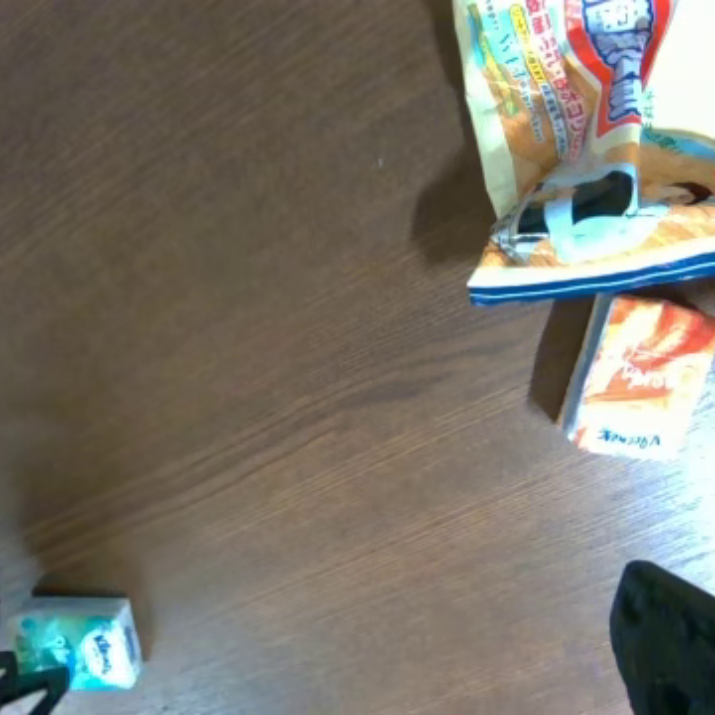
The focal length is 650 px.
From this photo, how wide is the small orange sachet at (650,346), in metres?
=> 0.056 m.
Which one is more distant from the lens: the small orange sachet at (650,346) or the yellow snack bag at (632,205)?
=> The small orange sachet.
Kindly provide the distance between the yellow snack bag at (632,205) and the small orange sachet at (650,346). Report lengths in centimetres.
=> 8.1 cm.
